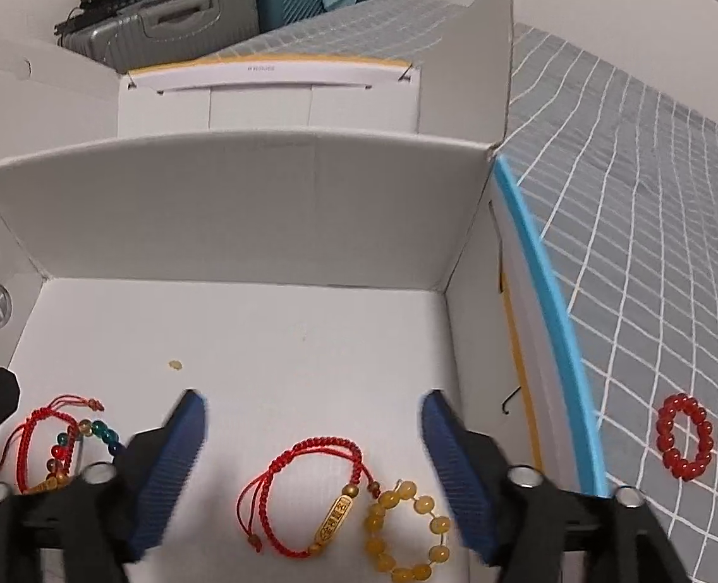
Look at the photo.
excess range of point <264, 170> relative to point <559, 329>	7cm
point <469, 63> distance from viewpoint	23cm
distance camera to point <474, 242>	21cm
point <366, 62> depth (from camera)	37cm
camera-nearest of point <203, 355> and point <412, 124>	Point <203, 355>
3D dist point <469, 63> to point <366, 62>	18cm
